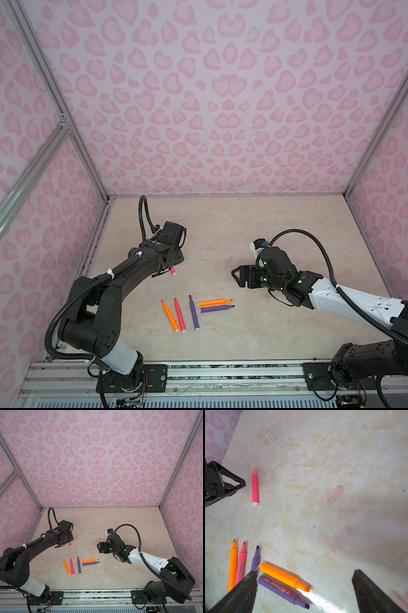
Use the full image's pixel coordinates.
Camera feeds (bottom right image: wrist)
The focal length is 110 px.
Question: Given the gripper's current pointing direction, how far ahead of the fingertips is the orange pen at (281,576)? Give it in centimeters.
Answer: 8.1 cm along the approach axis.

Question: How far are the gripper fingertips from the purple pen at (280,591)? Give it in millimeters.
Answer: 150 mm in a straight line.

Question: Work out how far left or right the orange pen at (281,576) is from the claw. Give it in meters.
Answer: About 0.041 m to the left.

